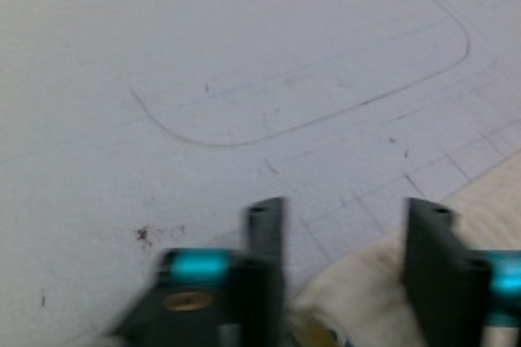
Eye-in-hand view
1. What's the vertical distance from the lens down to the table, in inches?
4.1in.
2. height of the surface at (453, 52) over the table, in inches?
0.0in.
